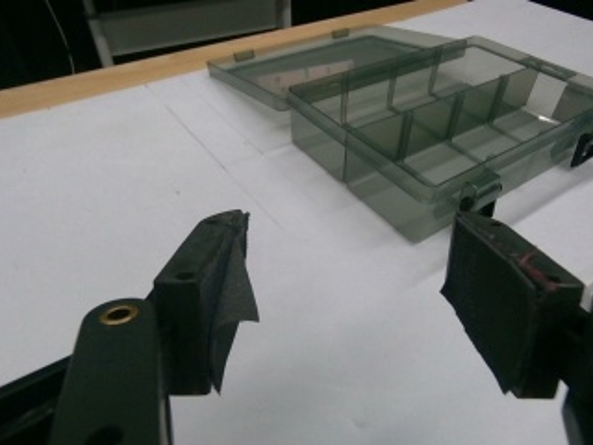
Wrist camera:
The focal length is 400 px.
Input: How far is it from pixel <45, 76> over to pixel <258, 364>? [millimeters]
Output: Just about 1614 mm.
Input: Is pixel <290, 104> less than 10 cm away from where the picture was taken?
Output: no
